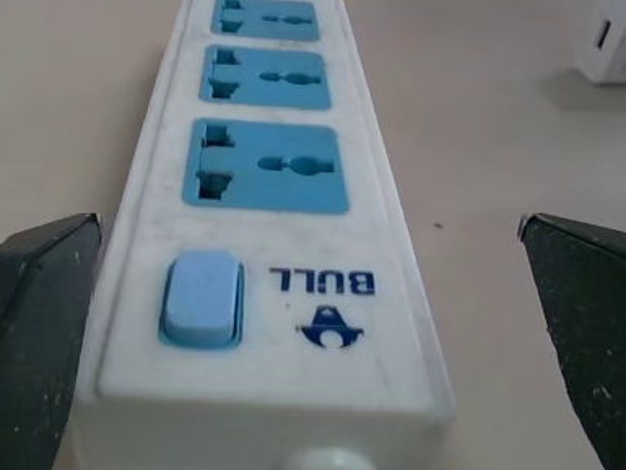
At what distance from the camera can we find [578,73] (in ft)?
0.887

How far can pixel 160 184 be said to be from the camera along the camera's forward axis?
0.129m

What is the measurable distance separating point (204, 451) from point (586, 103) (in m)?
0.211

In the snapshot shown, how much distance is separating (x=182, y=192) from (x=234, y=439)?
0.168 feet

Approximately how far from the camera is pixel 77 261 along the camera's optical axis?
97 mm

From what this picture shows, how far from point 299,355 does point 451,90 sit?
172 mm

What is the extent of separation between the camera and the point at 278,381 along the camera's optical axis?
3.81 inches

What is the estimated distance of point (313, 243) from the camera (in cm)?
12.1

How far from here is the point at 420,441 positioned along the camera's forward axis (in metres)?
0.102

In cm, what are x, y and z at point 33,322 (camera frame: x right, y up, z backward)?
(-3.4, -1.1, -7.5)

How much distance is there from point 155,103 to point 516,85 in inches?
6.22

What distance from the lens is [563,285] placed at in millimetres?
96

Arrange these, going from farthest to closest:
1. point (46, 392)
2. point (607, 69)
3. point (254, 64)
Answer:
point (607, 69)
point (254, 64)
point (46, 392)

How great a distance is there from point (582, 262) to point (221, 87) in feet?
0.346

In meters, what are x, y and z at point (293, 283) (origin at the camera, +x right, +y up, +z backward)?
(-0.004, -0.008, -0.113)

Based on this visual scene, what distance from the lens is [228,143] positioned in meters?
0.146

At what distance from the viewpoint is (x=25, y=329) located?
72mm

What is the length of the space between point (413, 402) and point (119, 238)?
0.192ft

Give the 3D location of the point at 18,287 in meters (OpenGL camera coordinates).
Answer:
(-0.035, -0.006, -0.073)

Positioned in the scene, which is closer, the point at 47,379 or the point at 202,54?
the point at 47,379

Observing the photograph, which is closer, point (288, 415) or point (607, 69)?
point (288, 415)

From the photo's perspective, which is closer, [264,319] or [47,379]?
[47,379]

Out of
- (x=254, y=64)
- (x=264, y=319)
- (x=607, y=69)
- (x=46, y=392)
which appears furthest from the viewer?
(x=607, y=69)
